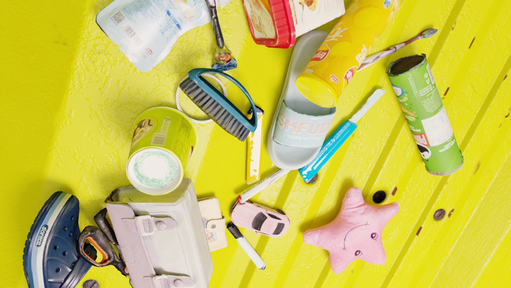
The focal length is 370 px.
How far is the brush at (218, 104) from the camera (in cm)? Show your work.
Edges: (190, 70), (256, 127)
Real size across the view ≈ 14.0 cm
Apparent size = √((256 - 190)² + (127 - 70)²) = 87 px
Distance = focal length × real size / apparent size = 370 × 14.0 / 87 = 59.5 cm
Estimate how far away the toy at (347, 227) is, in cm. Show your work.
Edges: (331, 269), (398, 203)
Real size across the view ≈ 19.0 cm
Apparent size = √((398 - 331)² + (269 - 203)²) = 94 px
Distance = focal length × real size / apparent size = 370 × 19.0 / 94 = 74.8 cm
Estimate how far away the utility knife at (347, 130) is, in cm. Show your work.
Edges: (384, 90), (303, 179)
Real size across the view ≈ 22.6 cm
Apparent size = √((384 - 303)² + (179 - 90)²) = 120 px
Distance = focal length × real size / apparent size = 370 × 22.6 / 120 = 69.7 cm
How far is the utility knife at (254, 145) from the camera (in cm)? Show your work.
Edges: (256, 106), (251, 184)
Real size across the view ≈ 14.1 cm
Apparent size = √((256 - 251)² + (184 - 106)²) = 78 px
Distance = focal length × real size / apparent size = 370 × 14.1 / 78 = 66.9 cm
